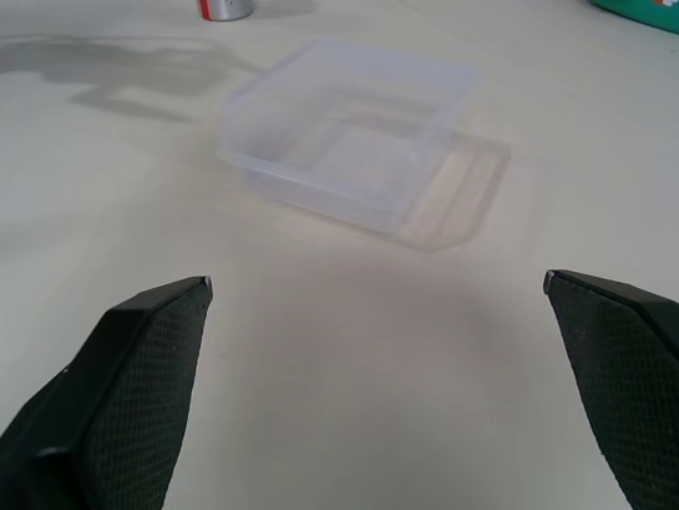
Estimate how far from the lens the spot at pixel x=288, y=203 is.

27.4 centimetres

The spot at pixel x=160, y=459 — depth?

7.6 centimetres

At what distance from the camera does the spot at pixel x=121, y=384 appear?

6.4 centimetres

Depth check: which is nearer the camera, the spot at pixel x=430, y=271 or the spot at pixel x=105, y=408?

the spot at pixel x=105, y=408

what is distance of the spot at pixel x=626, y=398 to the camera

7.6 centimetres

